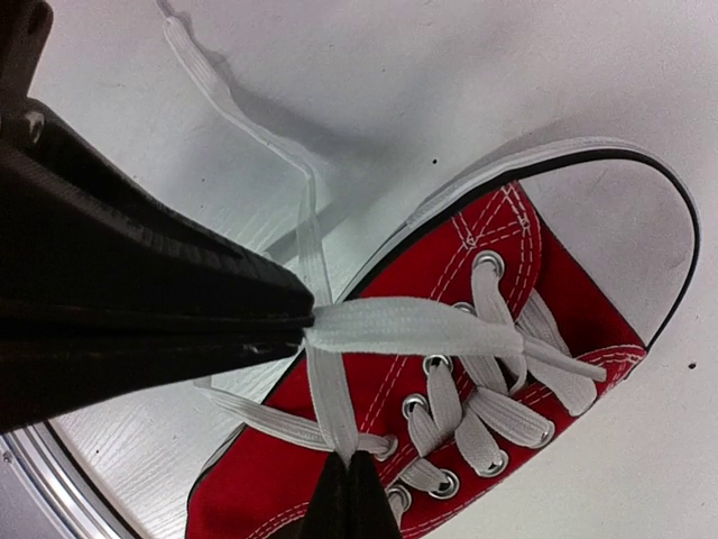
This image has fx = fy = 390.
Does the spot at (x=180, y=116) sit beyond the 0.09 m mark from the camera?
yes
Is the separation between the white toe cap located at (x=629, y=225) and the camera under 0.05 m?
no
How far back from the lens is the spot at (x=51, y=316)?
0.037 m
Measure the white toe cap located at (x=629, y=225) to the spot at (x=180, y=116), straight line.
0.181 m
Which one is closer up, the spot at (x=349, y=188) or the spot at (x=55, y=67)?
the spot at (x=349, y=188)
